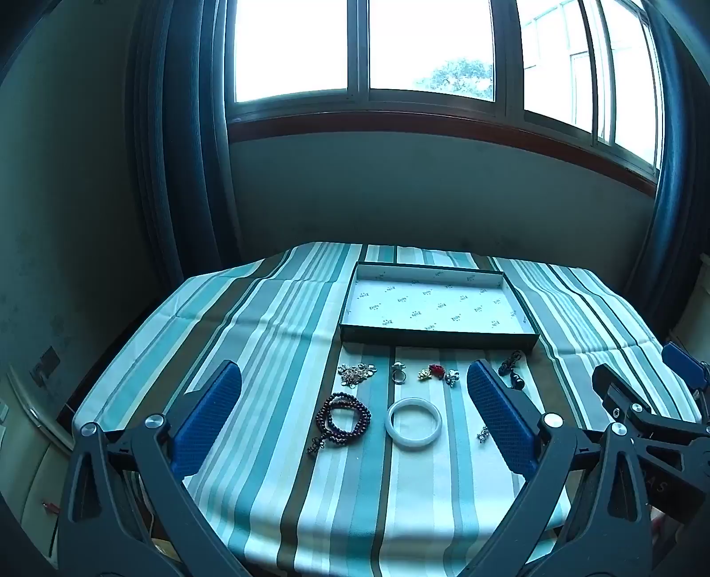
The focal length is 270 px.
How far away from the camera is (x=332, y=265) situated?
0.675 metres

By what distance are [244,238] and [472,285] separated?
2.953ft

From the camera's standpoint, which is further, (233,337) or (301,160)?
(301,160)

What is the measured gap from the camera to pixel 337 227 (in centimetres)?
99.9

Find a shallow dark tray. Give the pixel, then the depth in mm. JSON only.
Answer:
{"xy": [437, 343], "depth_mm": 399}

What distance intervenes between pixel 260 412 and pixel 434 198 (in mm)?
857

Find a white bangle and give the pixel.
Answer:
[414, 425]

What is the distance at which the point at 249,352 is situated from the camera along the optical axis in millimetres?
398

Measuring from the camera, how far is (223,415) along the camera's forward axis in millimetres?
88

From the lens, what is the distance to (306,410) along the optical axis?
1.032 feet

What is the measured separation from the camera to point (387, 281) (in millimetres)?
580

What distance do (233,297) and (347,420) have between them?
1.179 feet

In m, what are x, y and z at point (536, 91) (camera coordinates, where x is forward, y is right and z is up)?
(0.722, 0.765, 0.822)

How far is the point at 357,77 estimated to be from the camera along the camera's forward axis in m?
0.768

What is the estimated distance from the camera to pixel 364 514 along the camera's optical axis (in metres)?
0.199

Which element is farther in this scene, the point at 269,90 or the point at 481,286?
the point at 269,90

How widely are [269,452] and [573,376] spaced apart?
0.463 meters

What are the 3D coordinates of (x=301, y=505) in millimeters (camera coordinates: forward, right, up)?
(206, -54, -221)

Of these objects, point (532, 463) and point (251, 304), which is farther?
point (251, 304)

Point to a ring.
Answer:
(398, 373)
